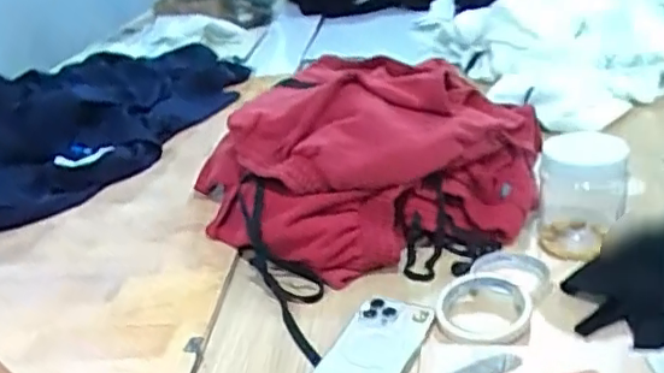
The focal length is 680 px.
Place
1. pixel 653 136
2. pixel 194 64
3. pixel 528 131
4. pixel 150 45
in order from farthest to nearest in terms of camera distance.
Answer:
pixel 150 45, pixel 194 64, pixel 653 136, pixel 528 131

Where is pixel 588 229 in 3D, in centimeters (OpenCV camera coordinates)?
(31.1, 5.2, 81.8)

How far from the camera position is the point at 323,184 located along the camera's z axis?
791mm

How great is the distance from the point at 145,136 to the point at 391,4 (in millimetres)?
868

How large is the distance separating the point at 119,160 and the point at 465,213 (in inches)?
21.59

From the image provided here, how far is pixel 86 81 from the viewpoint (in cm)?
126.6

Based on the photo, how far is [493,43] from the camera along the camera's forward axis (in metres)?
1.29

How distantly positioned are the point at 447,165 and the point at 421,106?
9.5 centimetres

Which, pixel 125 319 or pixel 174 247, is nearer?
pixel 125 319

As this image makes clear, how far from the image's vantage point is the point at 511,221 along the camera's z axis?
0.82 meters

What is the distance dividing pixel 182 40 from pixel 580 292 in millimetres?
1250

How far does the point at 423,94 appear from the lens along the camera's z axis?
860 millimetres

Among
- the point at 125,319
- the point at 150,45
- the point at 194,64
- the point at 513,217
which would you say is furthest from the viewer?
the point at 150,45

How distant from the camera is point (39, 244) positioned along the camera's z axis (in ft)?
2.96

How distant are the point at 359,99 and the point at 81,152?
46.8 centimetres

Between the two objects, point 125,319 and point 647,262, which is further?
point 125,319

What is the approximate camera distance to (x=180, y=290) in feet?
2.55

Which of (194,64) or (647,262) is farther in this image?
(194,64)

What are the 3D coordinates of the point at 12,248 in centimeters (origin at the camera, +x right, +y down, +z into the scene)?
(-41.8, 8.1, 90.0)

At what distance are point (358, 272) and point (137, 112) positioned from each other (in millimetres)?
579

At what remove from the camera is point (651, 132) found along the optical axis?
3.590 ft

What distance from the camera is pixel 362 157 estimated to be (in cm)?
78.7

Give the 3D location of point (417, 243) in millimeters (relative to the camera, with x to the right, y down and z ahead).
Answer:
(105, 70, 828)
